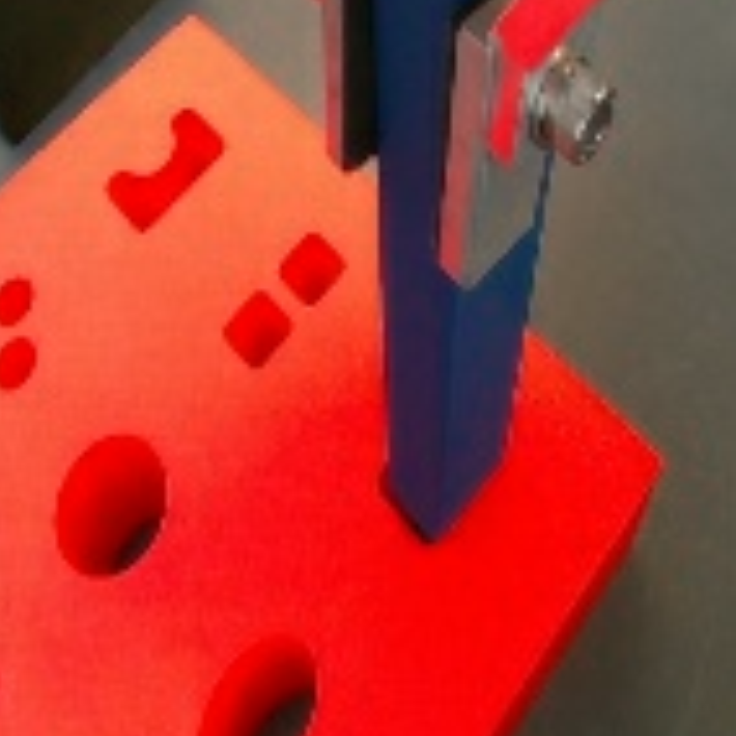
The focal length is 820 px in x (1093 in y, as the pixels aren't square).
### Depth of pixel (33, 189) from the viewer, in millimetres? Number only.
303

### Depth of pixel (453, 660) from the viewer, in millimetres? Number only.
224

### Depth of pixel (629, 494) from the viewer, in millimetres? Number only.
239

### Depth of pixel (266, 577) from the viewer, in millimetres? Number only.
238

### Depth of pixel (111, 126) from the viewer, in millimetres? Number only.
312

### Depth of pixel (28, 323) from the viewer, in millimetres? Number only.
279

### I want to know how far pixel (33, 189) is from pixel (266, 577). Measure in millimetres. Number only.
151

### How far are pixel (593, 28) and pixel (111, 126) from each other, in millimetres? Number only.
222

